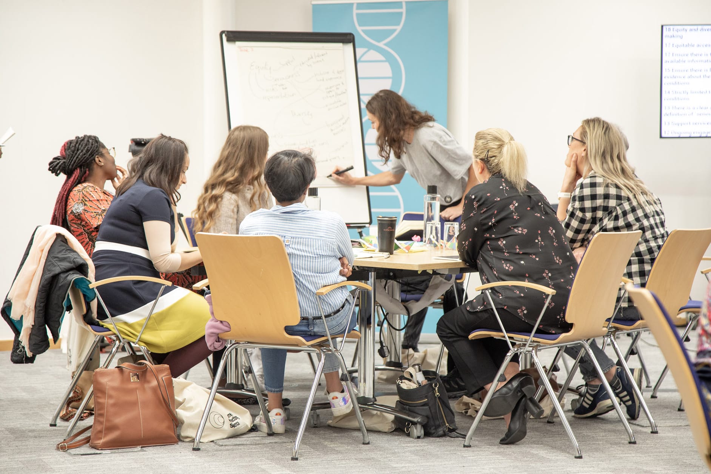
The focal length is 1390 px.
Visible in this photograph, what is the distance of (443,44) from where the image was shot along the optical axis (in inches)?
431

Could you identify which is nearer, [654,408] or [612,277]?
[612,277]

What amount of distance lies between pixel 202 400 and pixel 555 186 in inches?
229

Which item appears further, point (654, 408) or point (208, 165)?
point (208, 165)

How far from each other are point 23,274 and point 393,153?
3.82 meters

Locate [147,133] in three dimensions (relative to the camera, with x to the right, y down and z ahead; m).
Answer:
(-1.62, -0.81, 10.83)

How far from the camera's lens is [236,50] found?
9.45 m

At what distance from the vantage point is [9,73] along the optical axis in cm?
1010

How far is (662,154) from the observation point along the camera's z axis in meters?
11.1

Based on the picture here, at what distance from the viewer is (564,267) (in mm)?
5754

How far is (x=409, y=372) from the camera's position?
239 inches

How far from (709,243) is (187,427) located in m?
2.38

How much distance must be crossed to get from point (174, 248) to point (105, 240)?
0.35m

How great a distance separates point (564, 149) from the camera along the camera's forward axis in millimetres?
11203

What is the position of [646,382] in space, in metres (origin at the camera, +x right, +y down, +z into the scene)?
(1.66, 0.83, 7.90)

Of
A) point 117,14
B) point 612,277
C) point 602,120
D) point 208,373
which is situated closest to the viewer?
point 612,277

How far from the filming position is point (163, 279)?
20.2ft

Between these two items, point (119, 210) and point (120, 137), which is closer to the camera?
point (119, 210)

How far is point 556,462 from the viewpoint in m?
5.25

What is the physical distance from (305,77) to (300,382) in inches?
97.9

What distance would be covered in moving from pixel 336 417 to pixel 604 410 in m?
1.25

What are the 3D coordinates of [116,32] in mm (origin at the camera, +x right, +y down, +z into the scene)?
(-1831, -1563, 10609)

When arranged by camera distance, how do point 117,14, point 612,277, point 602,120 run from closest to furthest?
1. point 612,277
2. point 602,120
3. point 117,14
